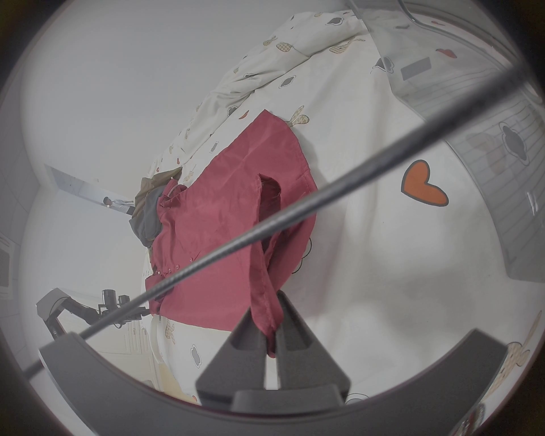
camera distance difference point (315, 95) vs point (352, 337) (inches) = 4
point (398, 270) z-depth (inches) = 3
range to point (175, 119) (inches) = 33
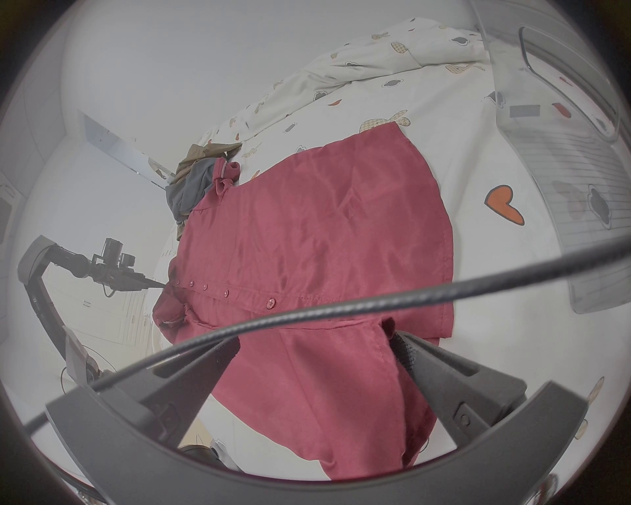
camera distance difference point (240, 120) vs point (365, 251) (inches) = 23
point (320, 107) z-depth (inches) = 14
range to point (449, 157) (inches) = 5
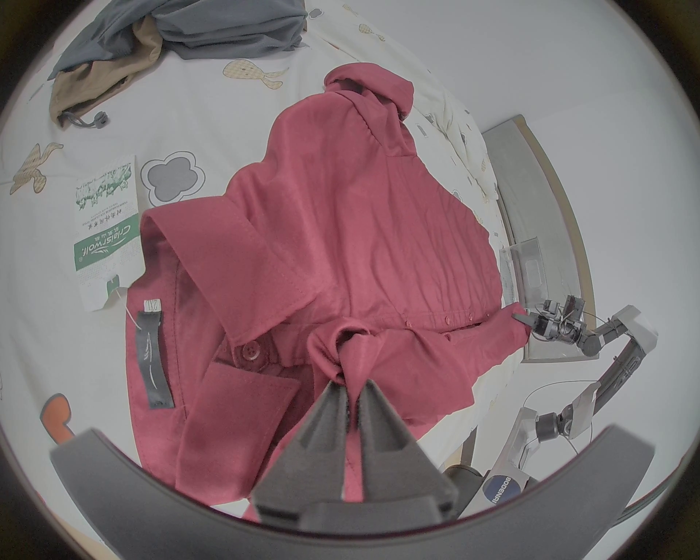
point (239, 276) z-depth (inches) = 3
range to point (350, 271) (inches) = 6
